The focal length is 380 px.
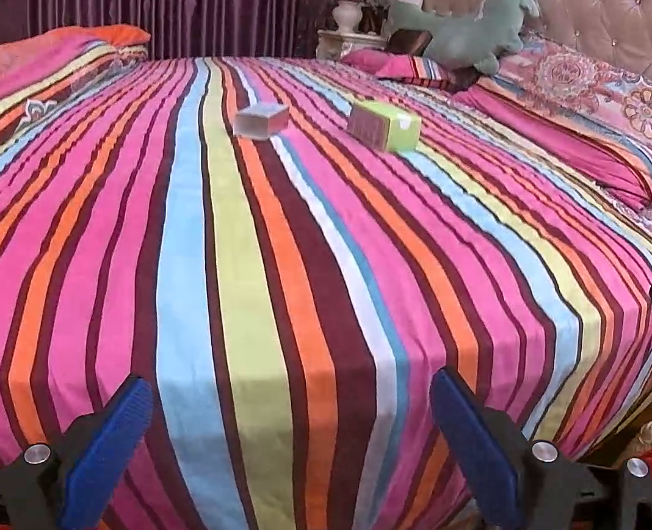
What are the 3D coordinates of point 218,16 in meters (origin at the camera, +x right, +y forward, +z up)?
(-0.749, 2.284, 1.880)

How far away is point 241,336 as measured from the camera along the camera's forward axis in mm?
196

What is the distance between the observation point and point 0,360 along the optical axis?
149 millimetres

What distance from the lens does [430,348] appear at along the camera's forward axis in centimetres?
21.1

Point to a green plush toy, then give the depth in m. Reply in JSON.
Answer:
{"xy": [474, 29], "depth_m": 0.958}

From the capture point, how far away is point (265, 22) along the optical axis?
241.5cm

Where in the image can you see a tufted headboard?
(626, 5)

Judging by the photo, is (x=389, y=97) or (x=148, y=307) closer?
(x=148, y=307)

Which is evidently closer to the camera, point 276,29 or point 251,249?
point 251,249

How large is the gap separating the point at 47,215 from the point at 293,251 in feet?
0.717

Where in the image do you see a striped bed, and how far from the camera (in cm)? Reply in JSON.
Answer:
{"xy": [266, 279], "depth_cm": 22.8}

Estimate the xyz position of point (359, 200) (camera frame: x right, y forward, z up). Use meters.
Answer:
(0.030, 0.329, 0.057)

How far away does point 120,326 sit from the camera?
7.24 inches

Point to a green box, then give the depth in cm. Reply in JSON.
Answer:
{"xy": [385, 127], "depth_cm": 43.0}

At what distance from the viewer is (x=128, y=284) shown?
208 mm

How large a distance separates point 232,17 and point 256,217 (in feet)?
9.226

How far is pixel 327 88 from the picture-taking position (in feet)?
2.648

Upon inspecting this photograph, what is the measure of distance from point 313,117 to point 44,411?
52.9cm

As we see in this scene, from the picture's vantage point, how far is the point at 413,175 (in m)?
0.398

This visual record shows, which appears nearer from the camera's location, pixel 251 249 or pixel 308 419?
pixel 308 419

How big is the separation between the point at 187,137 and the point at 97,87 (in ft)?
1.881
